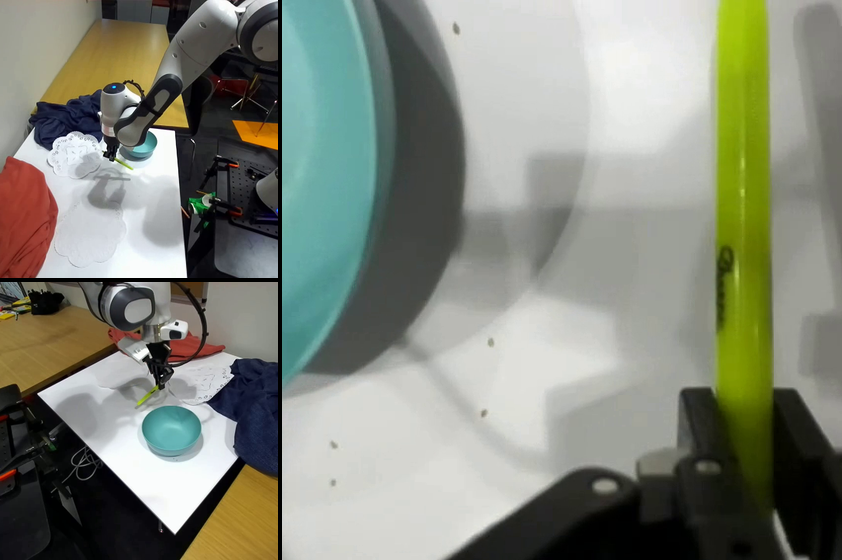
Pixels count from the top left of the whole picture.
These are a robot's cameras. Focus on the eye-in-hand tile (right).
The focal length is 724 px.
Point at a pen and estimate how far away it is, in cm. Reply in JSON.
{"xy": [745, 198], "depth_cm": 15.4}
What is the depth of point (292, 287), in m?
0.203
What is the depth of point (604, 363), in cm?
24.1
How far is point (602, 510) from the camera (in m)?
0.113
